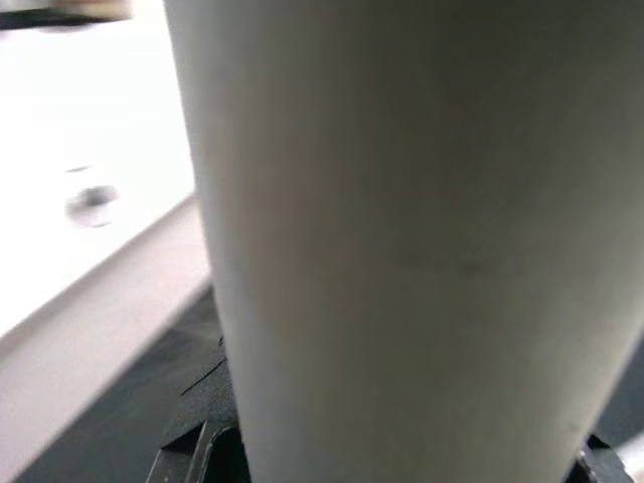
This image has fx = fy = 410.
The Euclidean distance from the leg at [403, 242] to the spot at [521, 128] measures 0.7 inches.
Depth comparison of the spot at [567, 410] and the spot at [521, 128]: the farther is the spot at [567, 410].
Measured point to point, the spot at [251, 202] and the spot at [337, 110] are 0.6 inches apart.
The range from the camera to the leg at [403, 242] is 1.8 inches.
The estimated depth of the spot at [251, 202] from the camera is 2.0 inches.
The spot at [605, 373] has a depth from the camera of 2.4 inches.
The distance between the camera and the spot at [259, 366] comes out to 2.4 inches.
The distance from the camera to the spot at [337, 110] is 1.6 inches.
